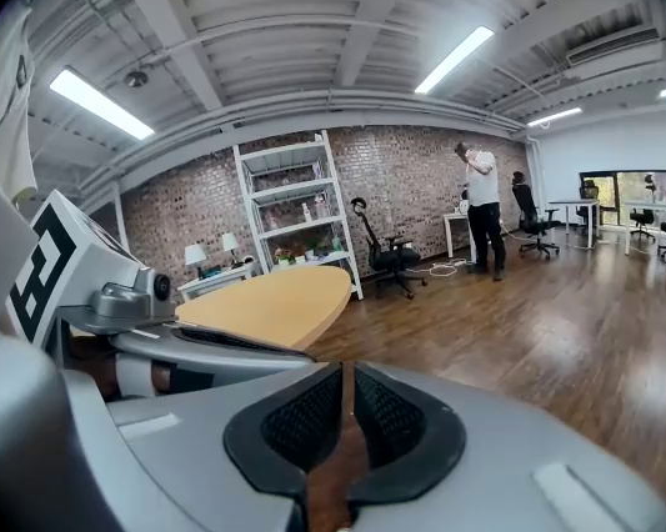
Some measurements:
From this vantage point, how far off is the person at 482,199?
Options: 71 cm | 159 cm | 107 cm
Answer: 159 cm
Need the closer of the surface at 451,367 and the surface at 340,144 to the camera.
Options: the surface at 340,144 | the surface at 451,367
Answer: the surface at 451,367
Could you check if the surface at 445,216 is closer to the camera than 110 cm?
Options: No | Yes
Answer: No
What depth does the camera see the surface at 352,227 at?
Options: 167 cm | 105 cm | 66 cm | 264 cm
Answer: 264 cm
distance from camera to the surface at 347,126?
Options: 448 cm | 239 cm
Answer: 239 cm
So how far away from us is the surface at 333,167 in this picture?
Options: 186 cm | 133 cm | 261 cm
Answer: 186 cm
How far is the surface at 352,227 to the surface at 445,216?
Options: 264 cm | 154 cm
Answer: 154 cm
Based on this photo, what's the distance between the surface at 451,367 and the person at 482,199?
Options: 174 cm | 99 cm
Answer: 174 cm
